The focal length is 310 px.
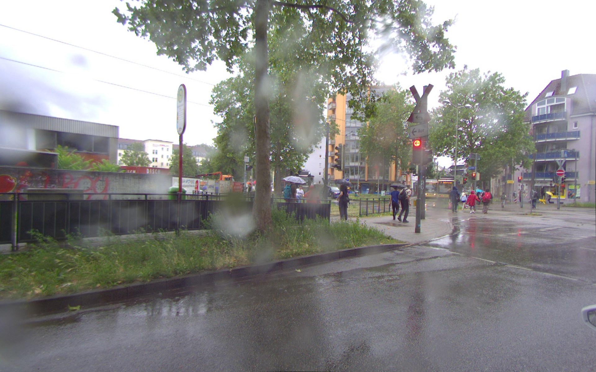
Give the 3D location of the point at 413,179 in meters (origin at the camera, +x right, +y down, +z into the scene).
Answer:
(3.99, -0.31, 10.72)

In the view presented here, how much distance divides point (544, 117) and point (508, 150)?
1883 centimetres

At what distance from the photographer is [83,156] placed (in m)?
19.6

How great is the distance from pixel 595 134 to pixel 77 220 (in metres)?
57.5

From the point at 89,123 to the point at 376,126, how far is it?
39.9 metres

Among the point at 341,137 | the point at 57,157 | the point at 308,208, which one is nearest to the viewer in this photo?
the point at 308,208

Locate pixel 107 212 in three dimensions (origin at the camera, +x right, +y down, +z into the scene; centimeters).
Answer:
(-402, 49, 638)

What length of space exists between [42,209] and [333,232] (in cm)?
616

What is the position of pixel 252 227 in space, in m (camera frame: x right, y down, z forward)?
(-1.08, 0.85, 6.93)

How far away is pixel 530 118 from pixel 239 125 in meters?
45.1

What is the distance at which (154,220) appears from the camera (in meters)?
6.98

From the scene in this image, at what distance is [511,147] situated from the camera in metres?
33.0

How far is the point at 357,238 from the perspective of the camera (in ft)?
26.4

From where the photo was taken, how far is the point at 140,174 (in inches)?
695

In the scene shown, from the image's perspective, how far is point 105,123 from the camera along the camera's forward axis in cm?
2039

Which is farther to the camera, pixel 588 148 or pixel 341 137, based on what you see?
pixel 341 137

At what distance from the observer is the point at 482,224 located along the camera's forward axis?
19217mm

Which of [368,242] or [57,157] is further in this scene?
[57,157]

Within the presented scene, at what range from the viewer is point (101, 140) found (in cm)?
2270

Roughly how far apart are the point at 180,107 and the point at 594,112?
5525cm

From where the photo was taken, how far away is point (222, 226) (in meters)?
6.39

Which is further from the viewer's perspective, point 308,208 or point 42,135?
point 42,135

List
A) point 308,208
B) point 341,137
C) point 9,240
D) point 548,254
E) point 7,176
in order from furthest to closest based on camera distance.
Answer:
point 341,137, point 548,254, point 7,176, point 308,208, point 9,240
